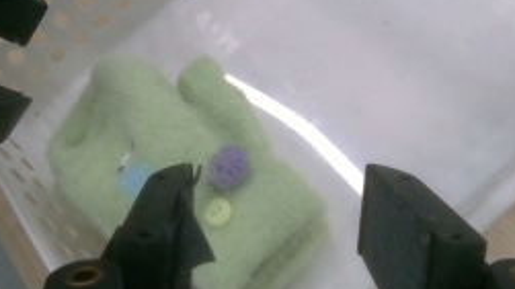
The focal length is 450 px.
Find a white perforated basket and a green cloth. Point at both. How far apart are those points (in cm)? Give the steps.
White perforated basket: at (431, 48), depth ≈ 21.1 cm
Green cloth: at (142, 126), depth ≈ 16.7 cm
Difference in the image plane ≈ 13.5 cm
Depth difference = 21.1 − 16.7 = 4.4 cm
Straight-line distance = √(difference in the image plane² + depth difference²) = √(13.5² + 4.4²) = 14.2 cm
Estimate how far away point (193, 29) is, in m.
0.25
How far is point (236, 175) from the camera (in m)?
0.17
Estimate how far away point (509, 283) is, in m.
0.07
